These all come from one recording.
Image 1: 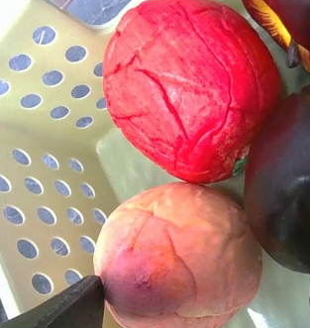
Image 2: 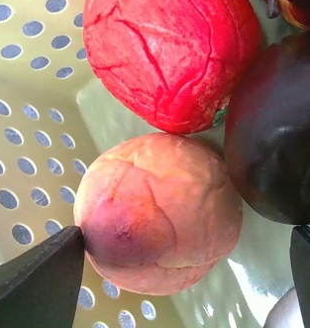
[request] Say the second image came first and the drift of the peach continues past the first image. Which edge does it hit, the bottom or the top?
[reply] the bottom
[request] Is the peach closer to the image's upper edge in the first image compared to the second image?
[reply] no
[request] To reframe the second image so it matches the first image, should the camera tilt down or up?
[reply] up
